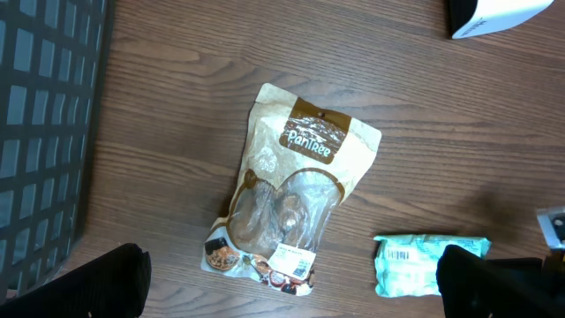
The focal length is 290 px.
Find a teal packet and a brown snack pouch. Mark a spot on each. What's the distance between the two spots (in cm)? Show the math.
Teal packet: pixel (409, 253), depth ≈ 34.9 cm
Brown snack pouch: pixel (311, 146), depth ≈ 33.3 cm
Gap in the image plane ≈ 17.8 cm
Depth gap = 34.9 - 33.3 = 1.6 cm
Distance = sqrt(gap in the image plane^2 + depth gap^2) = sqrt(17.8^2 + 1.6^2) = 17.9 cm
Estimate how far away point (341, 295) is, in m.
0.375
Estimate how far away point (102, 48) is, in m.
0.298
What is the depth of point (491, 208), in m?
0.380
